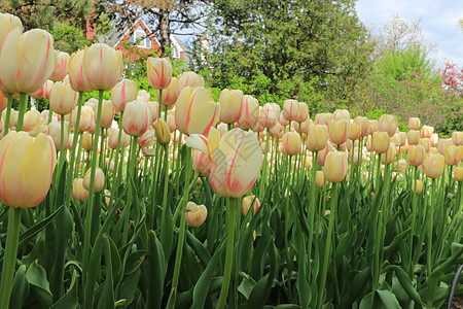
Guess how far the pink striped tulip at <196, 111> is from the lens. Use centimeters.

85.0 cm.

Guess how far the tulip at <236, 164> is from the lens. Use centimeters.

82.0 cm.

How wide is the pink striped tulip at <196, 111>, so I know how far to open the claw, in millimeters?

59 mm.

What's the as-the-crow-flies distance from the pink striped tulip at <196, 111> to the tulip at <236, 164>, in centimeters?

9.3 cm.

